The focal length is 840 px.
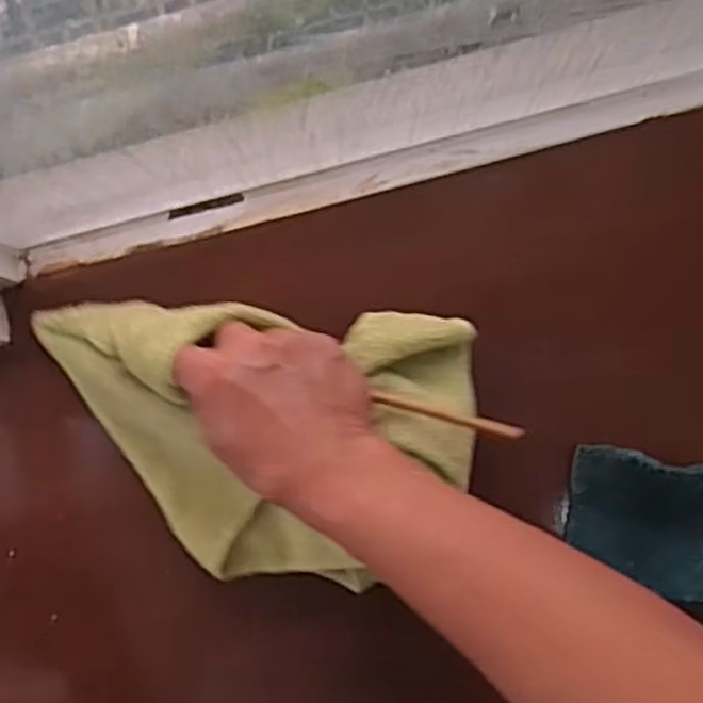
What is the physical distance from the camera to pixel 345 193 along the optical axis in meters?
0.453

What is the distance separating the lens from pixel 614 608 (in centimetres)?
31.6

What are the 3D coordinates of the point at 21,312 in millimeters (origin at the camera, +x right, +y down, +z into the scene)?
(-183, -21, 456)

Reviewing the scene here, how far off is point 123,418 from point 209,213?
0.120 m

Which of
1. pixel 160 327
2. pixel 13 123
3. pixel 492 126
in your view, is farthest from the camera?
pixel 13 123

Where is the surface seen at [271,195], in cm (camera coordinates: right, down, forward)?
(-4.4, -8.5, 45.0)

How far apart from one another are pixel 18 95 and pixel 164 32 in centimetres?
20.8

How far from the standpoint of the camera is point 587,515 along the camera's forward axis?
43.3 cm

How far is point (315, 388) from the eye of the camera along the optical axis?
37.2 centimetres

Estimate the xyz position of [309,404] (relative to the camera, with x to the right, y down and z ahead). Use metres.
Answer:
(-0.019, 0.023, 0.367)

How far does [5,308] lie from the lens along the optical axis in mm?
449

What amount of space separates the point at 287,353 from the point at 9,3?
262.7cm

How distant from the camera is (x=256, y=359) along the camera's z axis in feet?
1.221

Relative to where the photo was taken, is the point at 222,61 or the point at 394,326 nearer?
the point at 394,326

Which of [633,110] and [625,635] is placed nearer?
[625,635]

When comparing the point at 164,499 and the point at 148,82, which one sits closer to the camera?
the point at 164,499

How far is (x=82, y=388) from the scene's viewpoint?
1.435 ft

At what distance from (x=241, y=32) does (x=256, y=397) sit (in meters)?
0.850

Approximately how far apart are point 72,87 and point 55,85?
2.2 centimetres

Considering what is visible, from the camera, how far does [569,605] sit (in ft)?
1.049

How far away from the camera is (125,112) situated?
1.094 m

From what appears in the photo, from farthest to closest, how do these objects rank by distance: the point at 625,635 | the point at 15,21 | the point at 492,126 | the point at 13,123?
the point at 15,21, the point at 13,123, the point at 492,126, the point at 625,635

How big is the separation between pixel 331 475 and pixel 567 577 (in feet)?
0.333
